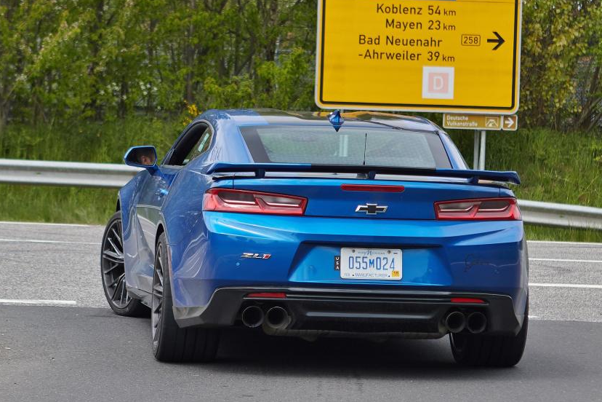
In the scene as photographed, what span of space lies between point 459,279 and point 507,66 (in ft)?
78.1

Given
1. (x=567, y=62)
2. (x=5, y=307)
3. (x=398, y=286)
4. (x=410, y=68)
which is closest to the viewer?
(x=398, y=286)

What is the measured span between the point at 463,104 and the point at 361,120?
21.2 m

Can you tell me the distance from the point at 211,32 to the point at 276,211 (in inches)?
1456

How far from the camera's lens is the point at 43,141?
137ft

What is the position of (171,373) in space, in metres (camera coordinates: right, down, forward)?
(-0.67, 0.90, 13.36)

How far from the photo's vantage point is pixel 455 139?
44.4 metres

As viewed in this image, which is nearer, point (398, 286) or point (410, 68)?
point (398, 286)

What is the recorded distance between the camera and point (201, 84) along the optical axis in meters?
49.6

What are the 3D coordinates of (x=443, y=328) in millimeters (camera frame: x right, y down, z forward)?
(728, 647, 13128)

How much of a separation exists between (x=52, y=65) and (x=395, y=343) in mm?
24531

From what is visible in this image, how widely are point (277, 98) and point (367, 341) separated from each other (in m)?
29.3

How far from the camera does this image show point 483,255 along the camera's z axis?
513 inches

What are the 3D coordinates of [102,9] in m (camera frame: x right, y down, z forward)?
(-3.38, -3.26, 43.99)

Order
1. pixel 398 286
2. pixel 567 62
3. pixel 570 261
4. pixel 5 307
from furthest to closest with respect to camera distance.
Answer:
pixel 567 62, pixel 570 261, pixel 5 307, pixel 398 286

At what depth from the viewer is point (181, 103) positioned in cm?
4834

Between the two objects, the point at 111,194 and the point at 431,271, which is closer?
the point at 431,271

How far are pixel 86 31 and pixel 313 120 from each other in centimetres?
2733

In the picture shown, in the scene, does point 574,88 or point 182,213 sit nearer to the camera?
point 182,213

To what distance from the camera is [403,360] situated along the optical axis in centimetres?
1485

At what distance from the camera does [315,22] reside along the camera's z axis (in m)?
51.2

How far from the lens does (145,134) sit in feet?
143

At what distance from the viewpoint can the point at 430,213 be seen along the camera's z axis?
13.1 meters
